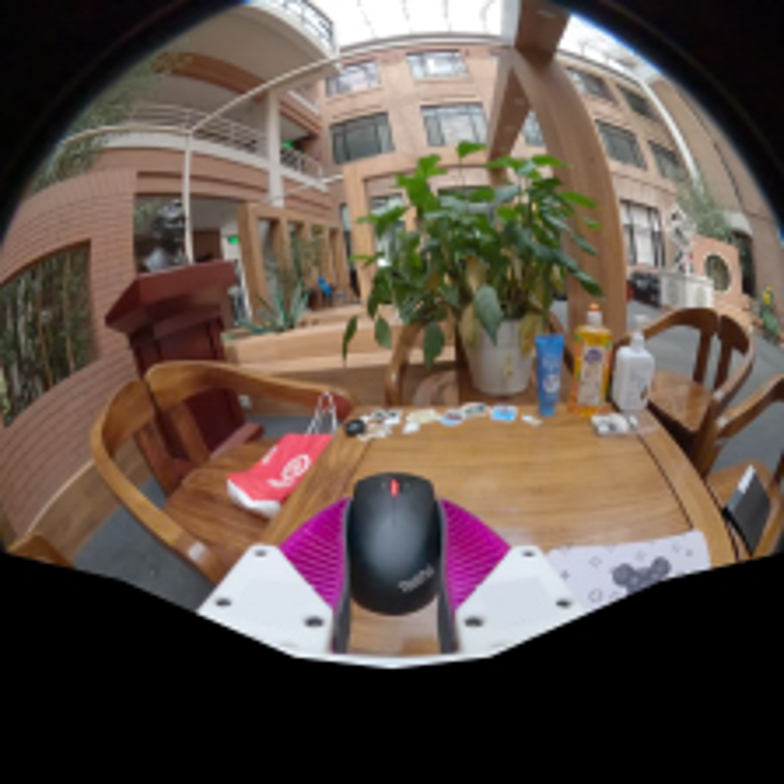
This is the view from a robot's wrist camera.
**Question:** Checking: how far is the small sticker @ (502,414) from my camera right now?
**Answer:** 60.2 centimetres

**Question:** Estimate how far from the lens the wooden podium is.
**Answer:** 119.3 centimetres

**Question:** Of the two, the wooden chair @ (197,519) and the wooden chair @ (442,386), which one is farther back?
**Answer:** the wooden chair @ (442,386)

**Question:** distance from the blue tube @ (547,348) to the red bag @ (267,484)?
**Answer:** 68.6 centimetres

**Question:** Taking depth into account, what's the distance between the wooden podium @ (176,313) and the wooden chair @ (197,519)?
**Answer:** 106.9 centimetres

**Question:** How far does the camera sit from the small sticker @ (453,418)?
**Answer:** 61.4 centimetres

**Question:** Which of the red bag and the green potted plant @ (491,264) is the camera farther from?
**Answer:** the green potted plant

